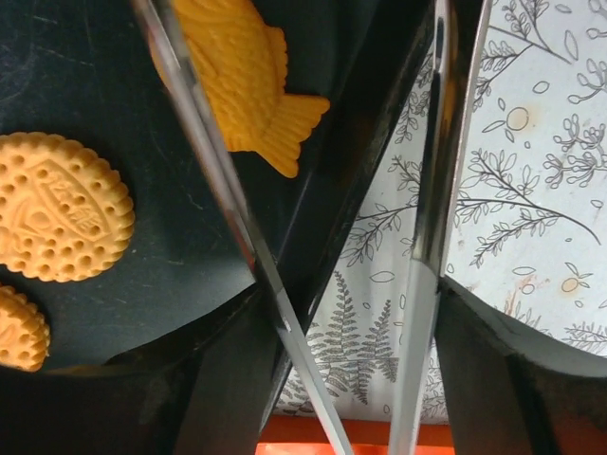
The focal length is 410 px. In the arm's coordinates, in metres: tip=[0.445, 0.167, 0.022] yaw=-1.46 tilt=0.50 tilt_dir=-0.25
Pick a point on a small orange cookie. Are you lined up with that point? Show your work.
Small orange cookie: at (44, 203)
Going straight down, the gripper lands at: (345, 258)
Gap right in the picture ≈ -0.096 m
Gap up in the picture ≈ 0.035 m
Picture right, in the arm's axes = (cos(yaw), sin(yaw)) = (cos(-1.46), sin(-1.46)) = (0.111, -0.994)
Picture up, in the arm's axes = (-sin(yaw), cos(yaw)) = (0.994, 0.111)
Move = gap right · picture right + gap up · picture up = -0.096 · (0.111, -0.994) + 0.035 · (0.994, 0.111) = (0.024, 0.099) m
Target = tip + move = (0.445, 0.167) + (0.024, 0.099) = (0.469, 0.266) m
Distance to move = √(0.024² + 0.099²) = 0.102 m
Lined up (within 0.02 m)? 0.102 ≥ 0.02, so no
